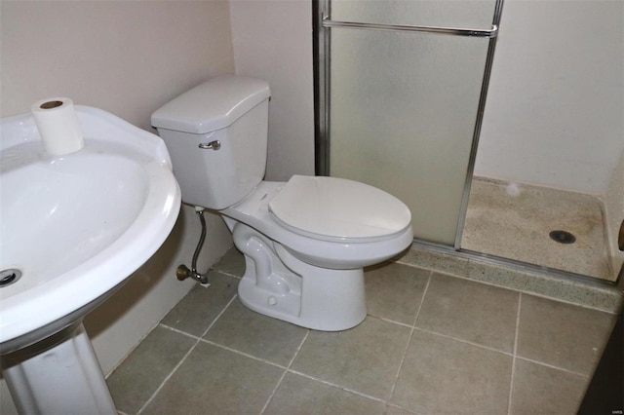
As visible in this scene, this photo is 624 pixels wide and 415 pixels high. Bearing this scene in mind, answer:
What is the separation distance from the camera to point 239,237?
185cm

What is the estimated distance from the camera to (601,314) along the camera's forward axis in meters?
1.85

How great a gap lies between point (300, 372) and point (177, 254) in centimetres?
64

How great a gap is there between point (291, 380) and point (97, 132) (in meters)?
0.97

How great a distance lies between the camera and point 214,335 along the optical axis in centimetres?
179

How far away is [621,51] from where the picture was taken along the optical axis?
7.15ft

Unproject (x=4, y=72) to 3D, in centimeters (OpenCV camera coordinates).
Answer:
(-71, -31, 113)

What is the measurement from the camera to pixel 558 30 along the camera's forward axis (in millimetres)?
2234

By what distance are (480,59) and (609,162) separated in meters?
1.19

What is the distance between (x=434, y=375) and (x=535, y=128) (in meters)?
1.45

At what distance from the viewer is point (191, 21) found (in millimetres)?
1685

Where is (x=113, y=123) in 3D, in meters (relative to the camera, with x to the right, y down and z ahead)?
(-0.47, -0.20, 1.16)

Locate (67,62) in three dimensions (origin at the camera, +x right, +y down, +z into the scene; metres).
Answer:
(-0.64, -0.38, 1.28)

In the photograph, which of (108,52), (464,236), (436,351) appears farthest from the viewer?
(464,236)

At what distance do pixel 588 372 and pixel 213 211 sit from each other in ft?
4.67

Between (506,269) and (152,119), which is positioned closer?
(152,119)

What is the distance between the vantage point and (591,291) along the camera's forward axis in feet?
6.12

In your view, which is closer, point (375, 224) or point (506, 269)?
point (375, 224)

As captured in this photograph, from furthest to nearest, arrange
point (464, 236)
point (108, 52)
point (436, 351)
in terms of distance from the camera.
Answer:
point (464, 236)
point (436, 351)
point (108, 52)

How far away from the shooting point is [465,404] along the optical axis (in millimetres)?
1519

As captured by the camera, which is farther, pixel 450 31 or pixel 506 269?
pixel 506 269

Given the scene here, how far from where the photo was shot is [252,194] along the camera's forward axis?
1783 mm

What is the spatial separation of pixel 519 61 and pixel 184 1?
1.59 metres
